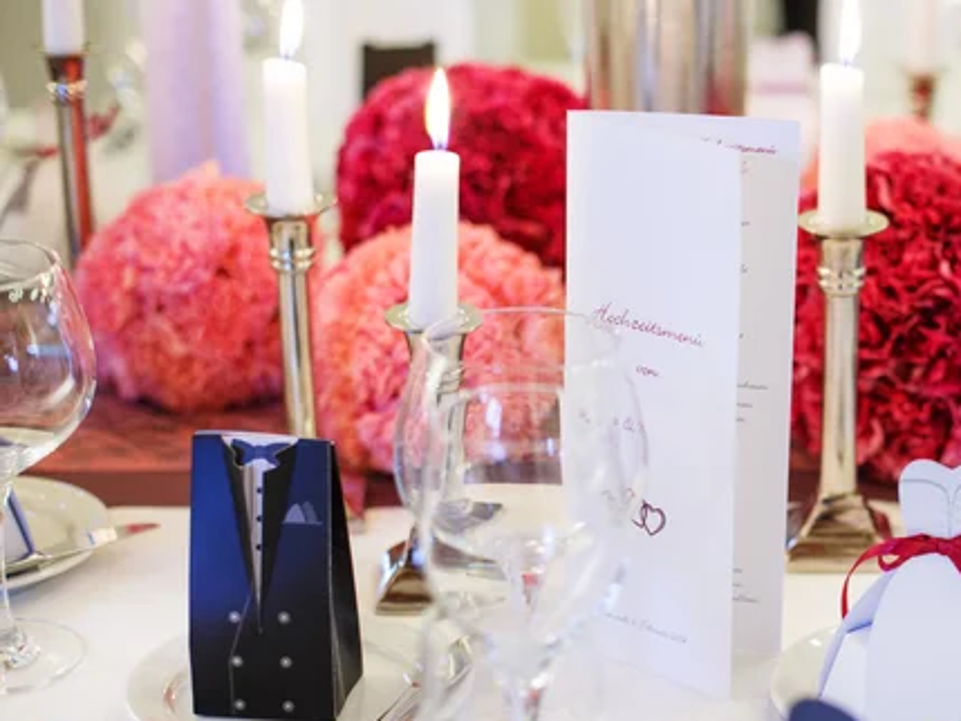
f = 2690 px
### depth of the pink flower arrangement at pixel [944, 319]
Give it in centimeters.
The estimated depth of the pink flower arrangement at pixel [944, 319] from the camera is 115.9 centimeters.

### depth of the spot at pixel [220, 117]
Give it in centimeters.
The estimated depth of the spot at pixel [220, 117] from the camera is 140.5 centimeters.

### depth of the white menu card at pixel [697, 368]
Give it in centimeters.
The estimated depth of the white menu card at pixel [697, 368] from the camera is 97.8 centimeters.

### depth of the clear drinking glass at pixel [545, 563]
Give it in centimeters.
The estimated depth of the clear drinking glass at pixel [545, 563] from the camera is 94.1 centimeters.

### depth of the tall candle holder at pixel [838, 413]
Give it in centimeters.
The estimated depth of the tall candle holder at pixel [838, 413] from the camera is 111.3 centimeters.

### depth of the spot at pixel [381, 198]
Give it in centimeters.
The estimated depth of the spot at pixel [381, 198] from the camera is 129.1 centimeters.

